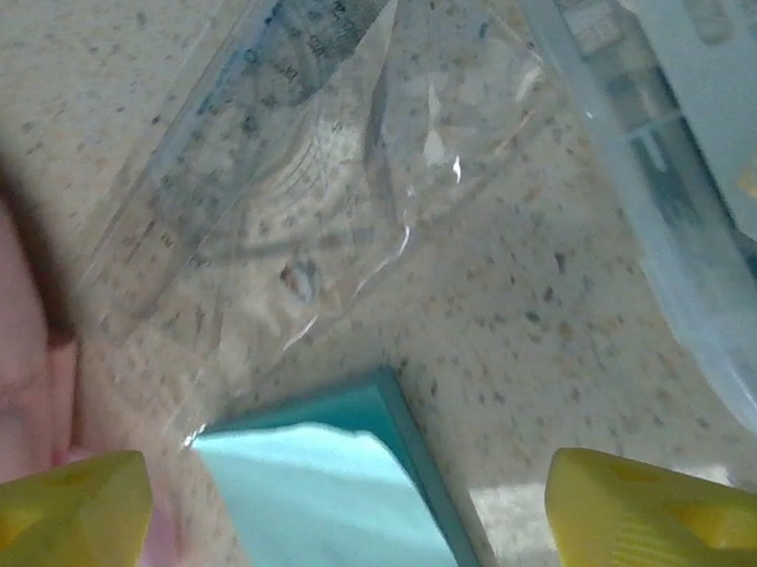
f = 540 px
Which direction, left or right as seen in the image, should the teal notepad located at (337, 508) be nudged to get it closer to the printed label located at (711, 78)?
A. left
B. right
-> B
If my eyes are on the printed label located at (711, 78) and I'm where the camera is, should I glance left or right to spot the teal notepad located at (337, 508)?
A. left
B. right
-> A
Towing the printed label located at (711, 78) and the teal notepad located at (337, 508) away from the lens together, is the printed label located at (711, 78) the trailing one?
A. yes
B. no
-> A
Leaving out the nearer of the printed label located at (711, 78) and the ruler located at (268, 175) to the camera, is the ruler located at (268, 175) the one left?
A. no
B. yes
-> B
